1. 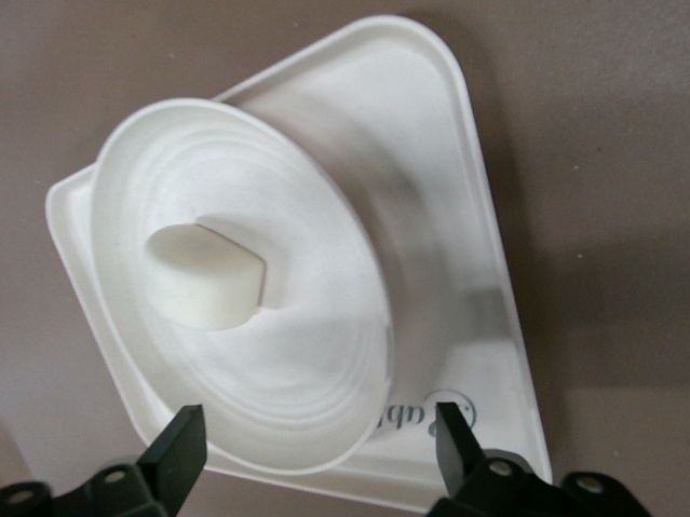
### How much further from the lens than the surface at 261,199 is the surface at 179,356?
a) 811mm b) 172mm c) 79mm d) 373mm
c)

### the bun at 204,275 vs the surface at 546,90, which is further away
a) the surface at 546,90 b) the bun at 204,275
b)

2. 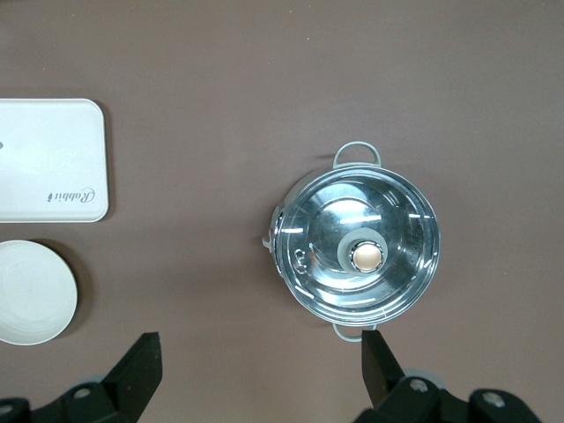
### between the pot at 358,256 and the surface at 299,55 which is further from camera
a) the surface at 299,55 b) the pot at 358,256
a)

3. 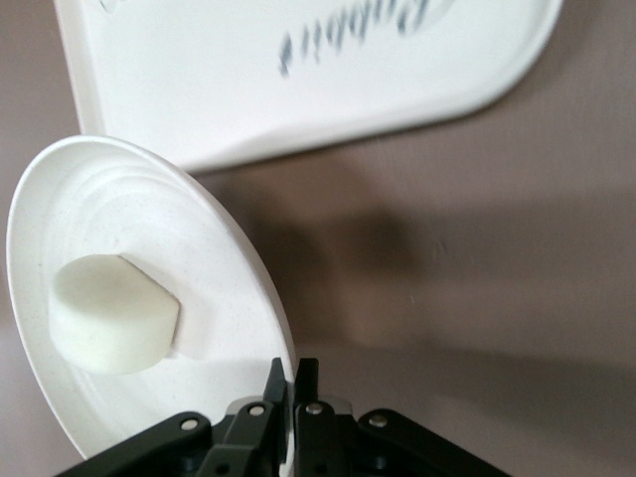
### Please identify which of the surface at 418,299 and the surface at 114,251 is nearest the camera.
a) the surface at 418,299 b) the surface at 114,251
a)

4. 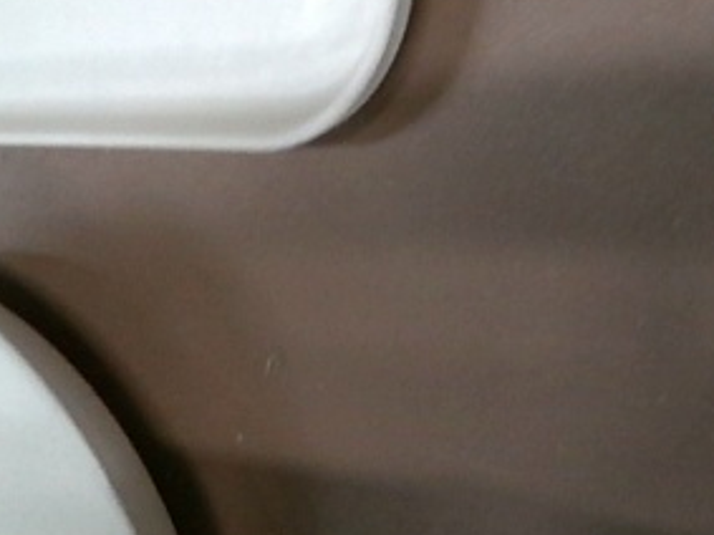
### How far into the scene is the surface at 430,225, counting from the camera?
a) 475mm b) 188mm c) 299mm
b)

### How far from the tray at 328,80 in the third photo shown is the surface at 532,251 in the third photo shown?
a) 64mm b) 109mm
b)

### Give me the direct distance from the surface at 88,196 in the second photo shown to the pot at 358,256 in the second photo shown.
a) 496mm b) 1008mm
a)

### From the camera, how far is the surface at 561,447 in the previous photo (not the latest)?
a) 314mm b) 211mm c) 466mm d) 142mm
d)

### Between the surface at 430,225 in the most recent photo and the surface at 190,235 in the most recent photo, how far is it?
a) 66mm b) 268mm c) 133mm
a)

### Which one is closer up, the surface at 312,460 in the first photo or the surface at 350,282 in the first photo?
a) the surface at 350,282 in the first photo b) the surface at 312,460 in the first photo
a)

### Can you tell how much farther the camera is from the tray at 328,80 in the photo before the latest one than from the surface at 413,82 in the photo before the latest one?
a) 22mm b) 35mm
a)

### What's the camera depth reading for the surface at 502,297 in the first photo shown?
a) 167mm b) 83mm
a)

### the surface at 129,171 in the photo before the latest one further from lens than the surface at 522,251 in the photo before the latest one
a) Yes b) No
a)

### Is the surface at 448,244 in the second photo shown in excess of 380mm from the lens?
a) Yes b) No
a)

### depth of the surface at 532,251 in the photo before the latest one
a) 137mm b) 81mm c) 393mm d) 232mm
a)

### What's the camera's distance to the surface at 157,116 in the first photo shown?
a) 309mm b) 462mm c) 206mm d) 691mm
c)

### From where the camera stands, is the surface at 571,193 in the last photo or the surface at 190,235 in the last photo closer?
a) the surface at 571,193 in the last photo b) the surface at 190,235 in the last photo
a)

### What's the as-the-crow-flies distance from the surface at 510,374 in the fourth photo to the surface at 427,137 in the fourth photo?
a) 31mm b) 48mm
b)

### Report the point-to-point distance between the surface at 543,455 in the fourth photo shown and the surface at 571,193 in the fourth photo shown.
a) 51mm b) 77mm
a)

